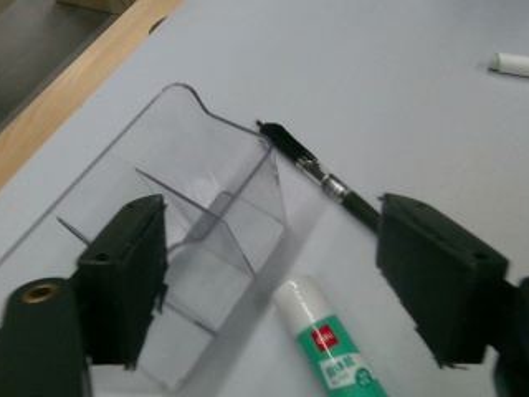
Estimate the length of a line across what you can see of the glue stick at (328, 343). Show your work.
Real size ≈ 2.3 cm
Endpoints: (308, 357), (347, 332)
Size in the image = √((347 − 308)² + (357 − 332)²) = 46 px
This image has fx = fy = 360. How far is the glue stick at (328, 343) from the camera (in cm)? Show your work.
Distance from the camera = focal length × real size ÷ size in the image = 360 × 2.3 ÷ 46 = 18.0 cm
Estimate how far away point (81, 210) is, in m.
0.17
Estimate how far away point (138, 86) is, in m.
0.34
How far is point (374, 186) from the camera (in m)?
0.24
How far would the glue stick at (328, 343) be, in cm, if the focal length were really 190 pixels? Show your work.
Distance from the camera = focal length × real size ÷ size in the image = 190 × 2.3 ÷ 46 = 9.5 cm
